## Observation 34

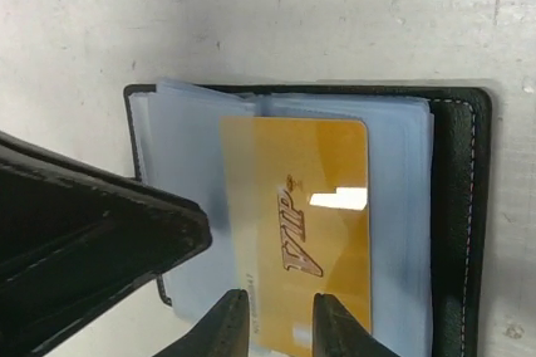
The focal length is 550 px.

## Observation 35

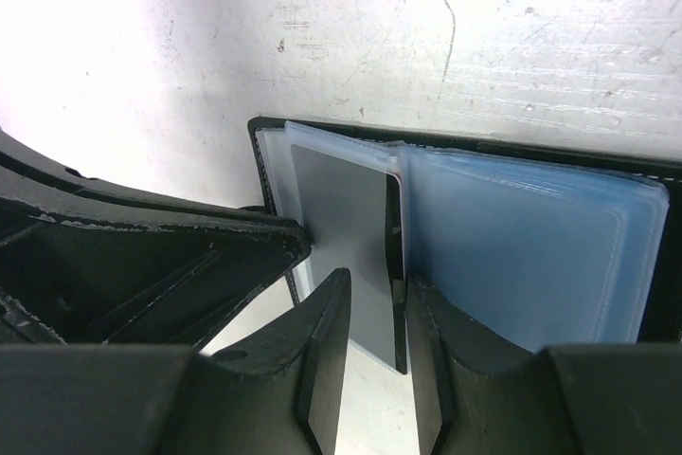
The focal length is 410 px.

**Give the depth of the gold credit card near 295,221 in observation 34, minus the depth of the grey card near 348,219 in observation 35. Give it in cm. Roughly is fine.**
3cm

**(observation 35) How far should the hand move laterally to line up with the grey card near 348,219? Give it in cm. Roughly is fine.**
Left 1cm

